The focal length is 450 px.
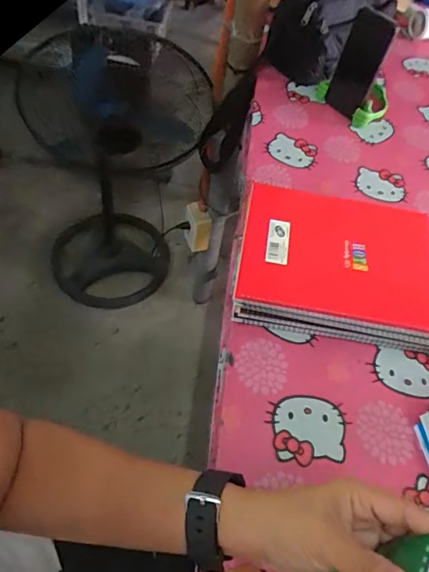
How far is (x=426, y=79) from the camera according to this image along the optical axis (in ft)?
3.00

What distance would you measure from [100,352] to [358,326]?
1254 millimetres

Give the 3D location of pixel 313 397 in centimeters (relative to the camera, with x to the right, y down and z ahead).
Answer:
(11.2, 12.6, 50.4)

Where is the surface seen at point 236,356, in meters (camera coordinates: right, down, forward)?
(0.026, 0.082, 0.520)

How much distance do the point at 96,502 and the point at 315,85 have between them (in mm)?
779

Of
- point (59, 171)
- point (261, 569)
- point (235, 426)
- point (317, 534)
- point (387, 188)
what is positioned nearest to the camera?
point (317, 534)

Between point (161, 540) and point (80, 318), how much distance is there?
4.517ft

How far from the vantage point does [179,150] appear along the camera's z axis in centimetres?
114.0

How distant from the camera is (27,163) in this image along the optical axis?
6.061ft

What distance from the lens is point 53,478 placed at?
1.094 ft

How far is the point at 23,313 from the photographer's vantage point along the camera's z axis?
1.63 metres

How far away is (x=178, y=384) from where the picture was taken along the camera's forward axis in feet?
5.12

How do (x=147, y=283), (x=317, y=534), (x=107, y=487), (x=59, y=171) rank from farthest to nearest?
1. (x=59, y=171)
2. (x=147, y=283)
3. (x=107, y=487)
4. (x=317, y=534)

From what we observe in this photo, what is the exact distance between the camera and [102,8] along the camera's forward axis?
6.918ft

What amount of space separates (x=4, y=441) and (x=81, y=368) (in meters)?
1.33

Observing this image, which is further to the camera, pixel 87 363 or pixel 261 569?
pixel 87 363

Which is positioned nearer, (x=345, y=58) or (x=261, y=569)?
(x=261, y=569)

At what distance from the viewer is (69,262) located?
1.55 m

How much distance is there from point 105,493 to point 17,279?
4.722 ft

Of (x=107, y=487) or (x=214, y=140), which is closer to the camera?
(x=107, y=487)

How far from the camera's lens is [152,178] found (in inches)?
69.01

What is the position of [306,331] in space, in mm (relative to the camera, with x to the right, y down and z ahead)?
(112, 56, 546)

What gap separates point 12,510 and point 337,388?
1.137ft
